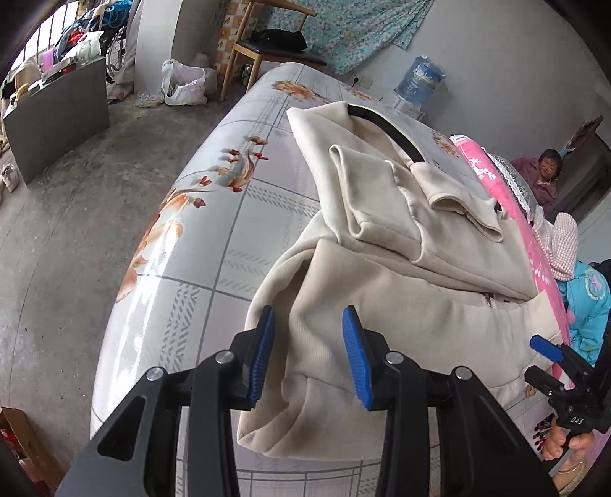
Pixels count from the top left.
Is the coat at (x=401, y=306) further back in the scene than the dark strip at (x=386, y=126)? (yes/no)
no
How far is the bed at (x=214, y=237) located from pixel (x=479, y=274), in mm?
251 millimeters or so.
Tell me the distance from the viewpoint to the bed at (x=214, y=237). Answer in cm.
The depth is 13.8 centimeters.
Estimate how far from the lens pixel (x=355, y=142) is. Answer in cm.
It's 24.0 centimeters away.
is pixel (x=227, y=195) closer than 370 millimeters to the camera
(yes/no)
yes
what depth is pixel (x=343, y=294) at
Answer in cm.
Pixel (x=343, y=294) sits about 13.3 centimeters away.
